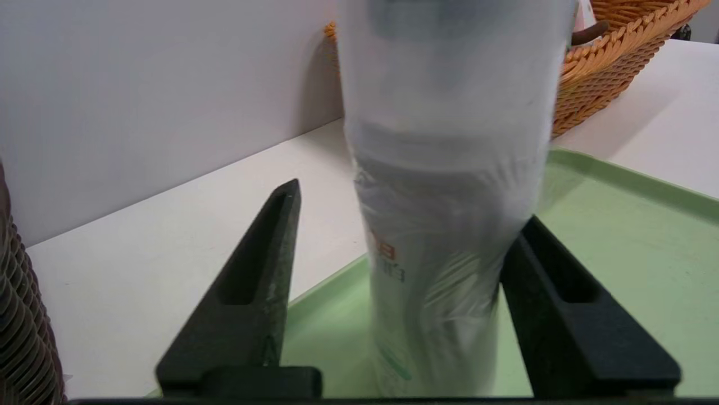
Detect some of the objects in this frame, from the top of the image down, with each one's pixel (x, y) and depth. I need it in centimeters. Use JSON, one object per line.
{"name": "orange wicker basket", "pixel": [609, 58], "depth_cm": 19.4}
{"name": "green tray", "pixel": [652, 243], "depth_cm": 19.0}

